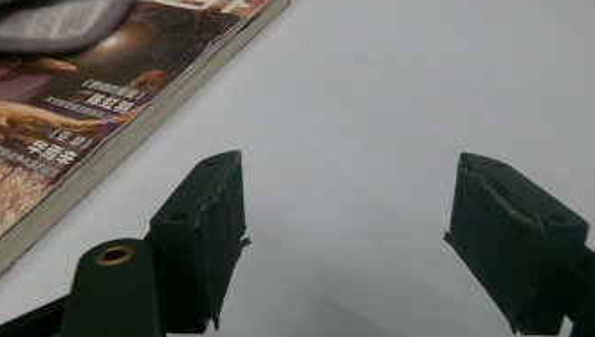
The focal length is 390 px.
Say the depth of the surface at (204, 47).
About 8 inches
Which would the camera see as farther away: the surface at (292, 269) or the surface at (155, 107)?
The surface at (155, 107)
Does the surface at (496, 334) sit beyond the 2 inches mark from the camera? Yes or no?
Yes
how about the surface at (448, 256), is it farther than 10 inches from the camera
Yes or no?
No
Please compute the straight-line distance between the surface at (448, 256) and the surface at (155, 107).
About 5 inches
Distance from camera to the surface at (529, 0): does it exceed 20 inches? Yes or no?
No
